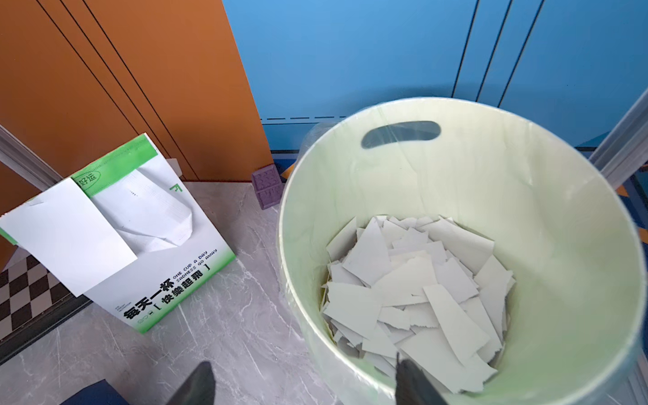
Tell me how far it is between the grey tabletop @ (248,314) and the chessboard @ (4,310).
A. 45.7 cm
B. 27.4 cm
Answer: A.
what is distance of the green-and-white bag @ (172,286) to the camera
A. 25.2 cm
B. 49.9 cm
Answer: B.
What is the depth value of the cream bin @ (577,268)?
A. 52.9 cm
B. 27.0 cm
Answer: B.
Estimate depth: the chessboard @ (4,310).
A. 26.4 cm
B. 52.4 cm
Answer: B.
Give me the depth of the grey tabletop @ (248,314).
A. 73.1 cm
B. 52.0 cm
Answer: B.
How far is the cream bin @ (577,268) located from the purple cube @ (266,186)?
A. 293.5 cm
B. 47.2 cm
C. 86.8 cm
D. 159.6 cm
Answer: B.
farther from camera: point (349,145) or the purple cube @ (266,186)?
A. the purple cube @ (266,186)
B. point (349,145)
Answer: A.
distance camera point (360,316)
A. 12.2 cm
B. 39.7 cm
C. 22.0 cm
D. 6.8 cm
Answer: B.
